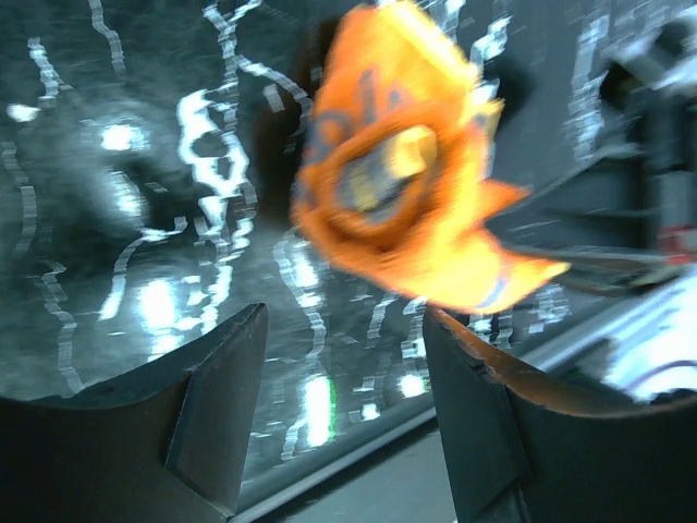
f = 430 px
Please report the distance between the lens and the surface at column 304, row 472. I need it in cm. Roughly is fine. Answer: ~27 cm
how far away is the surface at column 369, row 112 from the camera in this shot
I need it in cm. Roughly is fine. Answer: ~17 cm
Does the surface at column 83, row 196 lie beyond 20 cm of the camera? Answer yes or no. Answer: no
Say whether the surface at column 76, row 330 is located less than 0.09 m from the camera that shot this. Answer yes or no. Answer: no
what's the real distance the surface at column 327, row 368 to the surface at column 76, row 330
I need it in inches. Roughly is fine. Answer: ~5 in
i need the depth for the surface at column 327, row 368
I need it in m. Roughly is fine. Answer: ~0.25 m
